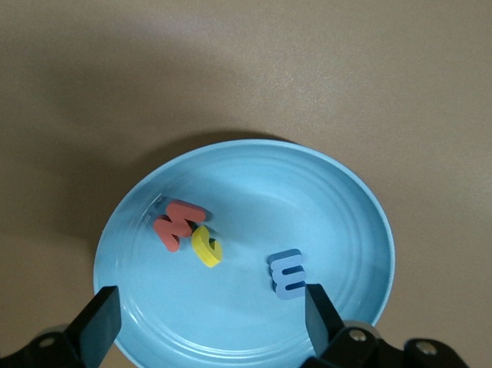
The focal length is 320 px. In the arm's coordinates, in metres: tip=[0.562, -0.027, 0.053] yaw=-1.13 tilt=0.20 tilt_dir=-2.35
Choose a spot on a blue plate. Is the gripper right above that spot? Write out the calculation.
Blue plate: at (276, 197)
Spot straight below the gripper: (212, 256)
Gap right in the picture ≈ 0.043 m
Gap up in the picture ≈ 0.030 m
Picture right, in the arm's axes = (cos(yaw), sin(yaw)) = (cos(-1.13), sin(-1.13)) = (0.427, -0.904)
Picture up, in the arm's axes = (-sin(yaw), cos(yaw)) = (0.904, 0.427)
Move = gap right × picture right + gap up × picture up = 0.043 × (0.427, -0.904) + 0.030 × (0.904, 0.427) = (0.045, -0.026) m
Target = tip + move = (0.562, -0.027) + (0.045, -0.026) = (0.607, -0.053) m
Distance to move = √(0.045² + (-0.026)²) = 0.052 m
Lined up (within 0.02 m)? 0.052 ≥ 0.02, so no
